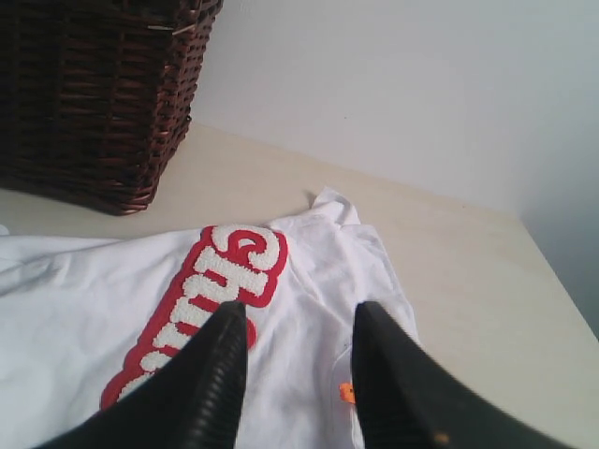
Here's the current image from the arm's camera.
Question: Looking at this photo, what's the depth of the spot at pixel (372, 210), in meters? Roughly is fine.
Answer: Around 0.65 m.

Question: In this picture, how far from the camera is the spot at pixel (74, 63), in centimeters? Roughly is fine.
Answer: Roughly 39 cm from the viewpoint.

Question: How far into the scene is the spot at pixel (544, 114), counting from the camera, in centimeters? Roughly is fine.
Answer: Its depth is about 66 cm.

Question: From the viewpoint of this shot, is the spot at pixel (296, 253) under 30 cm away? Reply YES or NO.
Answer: NO.

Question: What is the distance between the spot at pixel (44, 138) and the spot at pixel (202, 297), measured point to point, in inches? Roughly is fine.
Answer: They're about 8 in apart.

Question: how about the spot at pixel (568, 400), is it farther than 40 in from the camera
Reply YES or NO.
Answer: NO.

